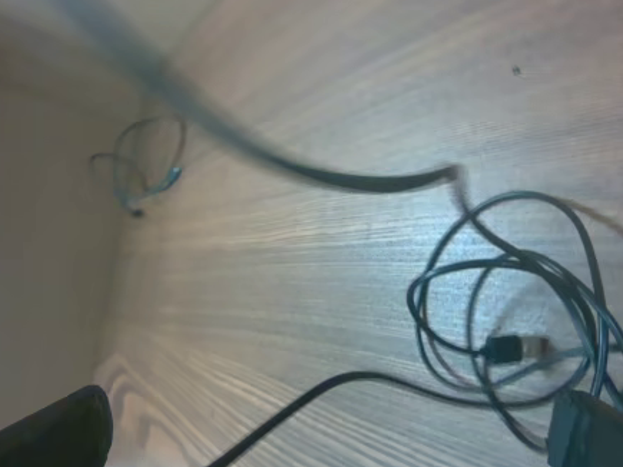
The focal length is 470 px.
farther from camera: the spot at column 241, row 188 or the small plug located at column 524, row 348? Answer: The spot at column 241, row 188 lies farther out.
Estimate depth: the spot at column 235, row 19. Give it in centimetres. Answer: The depth is 64.0 centimetres.
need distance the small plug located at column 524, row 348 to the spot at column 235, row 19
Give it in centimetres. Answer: I get 57.7 centimetres.
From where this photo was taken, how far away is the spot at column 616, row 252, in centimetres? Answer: Estimated at 20.7 centimetres.
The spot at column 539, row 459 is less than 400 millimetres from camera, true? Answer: yes
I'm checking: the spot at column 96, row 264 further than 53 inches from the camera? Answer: no
